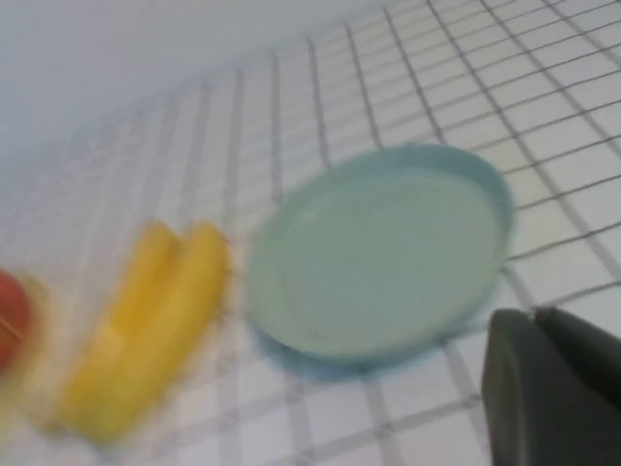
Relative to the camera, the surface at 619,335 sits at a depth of 29.1 centimeters.
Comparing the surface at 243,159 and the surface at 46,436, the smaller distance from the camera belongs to the surface at 46,436.
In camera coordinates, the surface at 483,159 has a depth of 40.6 centimeters.
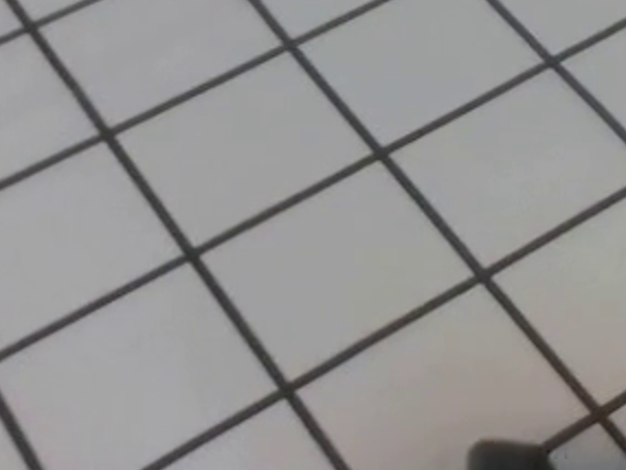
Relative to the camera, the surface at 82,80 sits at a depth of 29.7 centimeters.
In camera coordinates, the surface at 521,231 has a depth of 26.7 centimeters.
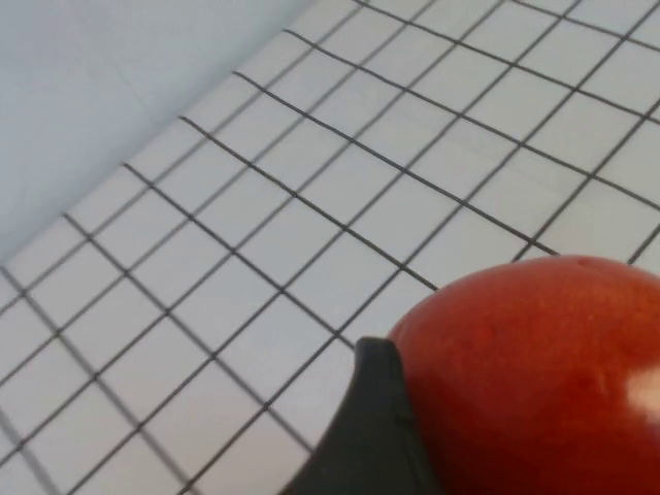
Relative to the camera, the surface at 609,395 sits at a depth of 8.6 centimeters.
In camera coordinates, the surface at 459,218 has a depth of 29.4 centimeters.
